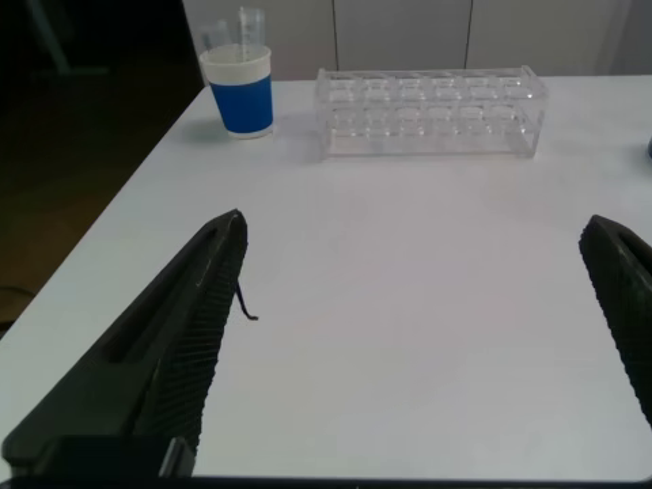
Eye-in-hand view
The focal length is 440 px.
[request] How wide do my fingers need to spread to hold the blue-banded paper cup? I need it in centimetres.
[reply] Probably around 6.3 centimetres.
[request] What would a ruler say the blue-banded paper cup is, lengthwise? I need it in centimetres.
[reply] Around 10.2 centimetres long.
